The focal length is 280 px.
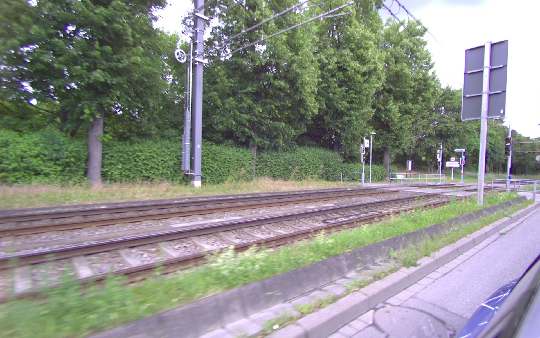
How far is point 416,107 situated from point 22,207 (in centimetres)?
3236

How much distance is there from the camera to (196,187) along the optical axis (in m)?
12.6

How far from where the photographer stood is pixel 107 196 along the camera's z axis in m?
9.34

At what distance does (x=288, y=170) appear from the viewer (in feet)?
58.4

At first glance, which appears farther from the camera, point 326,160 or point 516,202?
point 326,160

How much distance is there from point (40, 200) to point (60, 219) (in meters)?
1.95

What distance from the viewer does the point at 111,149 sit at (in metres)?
11.7

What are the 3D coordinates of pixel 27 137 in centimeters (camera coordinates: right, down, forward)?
(-871, -100, 1019)

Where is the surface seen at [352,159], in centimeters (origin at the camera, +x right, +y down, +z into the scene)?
(739, -54, 2396)

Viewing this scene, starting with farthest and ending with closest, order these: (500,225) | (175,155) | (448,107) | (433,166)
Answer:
1. (433,166)
2. (448,107)
3. (175,155)
4. (500,225)

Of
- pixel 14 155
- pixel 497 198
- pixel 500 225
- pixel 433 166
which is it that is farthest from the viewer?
pixel 433 166

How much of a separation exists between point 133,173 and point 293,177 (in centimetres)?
946

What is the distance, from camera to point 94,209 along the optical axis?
764cm

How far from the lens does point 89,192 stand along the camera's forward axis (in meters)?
9.59

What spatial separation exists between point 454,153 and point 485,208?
42.3 meters

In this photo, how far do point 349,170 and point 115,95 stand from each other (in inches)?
681

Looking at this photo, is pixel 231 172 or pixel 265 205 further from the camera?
pixel 231 172

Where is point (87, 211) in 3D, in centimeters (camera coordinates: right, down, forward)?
(-482, 119, 752)

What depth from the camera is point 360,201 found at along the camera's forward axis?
1167cm

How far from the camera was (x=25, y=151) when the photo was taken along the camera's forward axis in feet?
32.2

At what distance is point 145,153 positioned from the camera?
12253 millimetres

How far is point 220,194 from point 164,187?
7.96 feet

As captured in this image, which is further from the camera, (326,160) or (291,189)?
(326,160)
